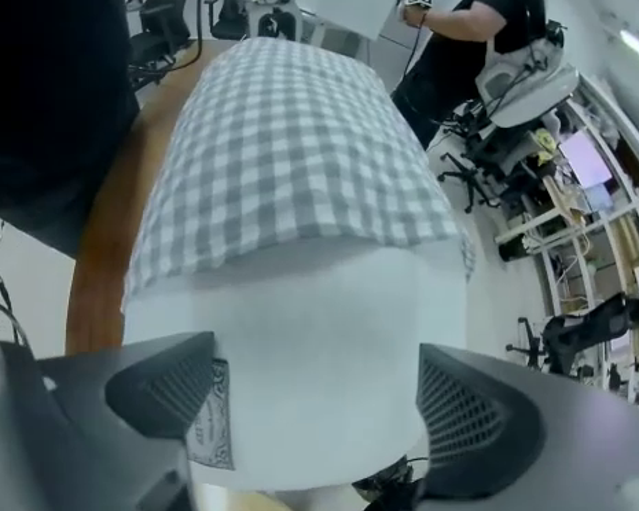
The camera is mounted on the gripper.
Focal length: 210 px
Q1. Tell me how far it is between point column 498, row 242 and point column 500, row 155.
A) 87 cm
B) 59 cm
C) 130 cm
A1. A

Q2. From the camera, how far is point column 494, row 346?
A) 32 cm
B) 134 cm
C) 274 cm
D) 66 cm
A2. B

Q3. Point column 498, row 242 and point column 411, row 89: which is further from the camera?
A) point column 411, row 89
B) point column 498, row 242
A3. B

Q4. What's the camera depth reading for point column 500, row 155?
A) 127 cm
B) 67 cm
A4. A

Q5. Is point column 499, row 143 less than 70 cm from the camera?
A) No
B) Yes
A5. A

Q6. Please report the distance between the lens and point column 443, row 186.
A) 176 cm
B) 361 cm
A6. A

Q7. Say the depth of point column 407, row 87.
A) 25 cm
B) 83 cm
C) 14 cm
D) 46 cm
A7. B

